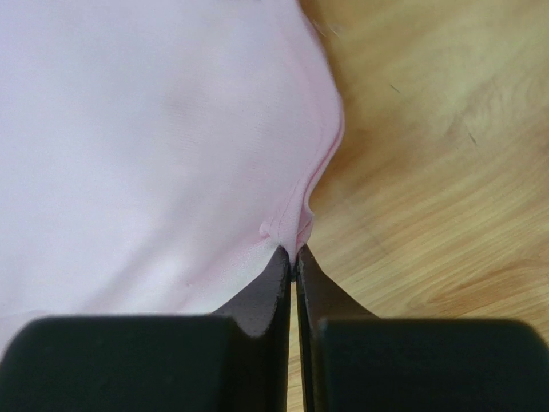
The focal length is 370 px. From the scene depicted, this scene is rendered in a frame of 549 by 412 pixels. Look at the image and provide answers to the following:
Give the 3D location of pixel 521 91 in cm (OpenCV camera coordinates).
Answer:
(10.1, -4.7, 14.3)

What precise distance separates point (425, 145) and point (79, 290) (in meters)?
0.236

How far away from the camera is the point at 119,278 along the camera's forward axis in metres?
0.242

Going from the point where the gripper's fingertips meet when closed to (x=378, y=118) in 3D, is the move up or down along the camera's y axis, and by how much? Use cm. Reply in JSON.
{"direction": "up", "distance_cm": 5.6}

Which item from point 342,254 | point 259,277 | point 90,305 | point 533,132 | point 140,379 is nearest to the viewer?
point 140,379

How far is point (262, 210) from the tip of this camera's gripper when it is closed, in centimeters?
5.1

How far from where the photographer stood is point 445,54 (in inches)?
5.72

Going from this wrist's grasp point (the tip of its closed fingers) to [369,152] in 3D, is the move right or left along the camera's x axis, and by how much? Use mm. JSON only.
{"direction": "right", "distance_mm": 35}

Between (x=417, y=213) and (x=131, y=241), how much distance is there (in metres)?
0.165

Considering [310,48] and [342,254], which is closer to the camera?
[310,48]

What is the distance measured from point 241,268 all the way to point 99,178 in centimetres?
9.6

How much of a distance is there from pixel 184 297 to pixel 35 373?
21.0cm

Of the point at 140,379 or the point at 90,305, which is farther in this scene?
the point at 90,305

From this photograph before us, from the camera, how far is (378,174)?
17.2 centimetres

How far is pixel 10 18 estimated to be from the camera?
7.52 inches

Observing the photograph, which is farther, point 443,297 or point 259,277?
point 443,297

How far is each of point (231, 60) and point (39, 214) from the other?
16.2 cm

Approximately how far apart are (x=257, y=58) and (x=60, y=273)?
0.196 m

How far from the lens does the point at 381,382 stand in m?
0.029

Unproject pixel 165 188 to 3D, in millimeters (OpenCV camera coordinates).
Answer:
(-59, -10, 206)

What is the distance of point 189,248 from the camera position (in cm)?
21.8

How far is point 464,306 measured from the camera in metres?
0.186

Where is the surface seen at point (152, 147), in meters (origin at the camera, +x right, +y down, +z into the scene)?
(-0.064, -0.031, 0.198)

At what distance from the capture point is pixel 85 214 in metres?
0.228

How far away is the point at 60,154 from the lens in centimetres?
21.6

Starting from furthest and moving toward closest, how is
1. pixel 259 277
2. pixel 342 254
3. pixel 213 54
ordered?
pixel 342 254
pixel 213 54
pixel 259 277

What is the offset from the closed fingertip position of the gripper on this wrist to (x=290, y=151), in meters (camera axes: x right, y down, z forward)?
(-0.001, -0.043, 0.030)
